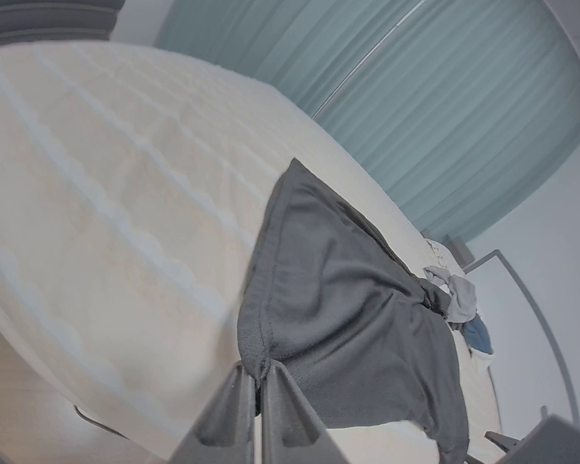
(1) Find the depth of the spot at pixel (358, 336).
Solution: 18.7 cm, roughly.
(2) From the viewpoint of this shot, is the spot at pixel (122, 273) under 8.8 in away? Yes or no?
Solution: yes
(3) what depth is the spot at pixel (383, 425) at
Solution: 15.4 cm or so.
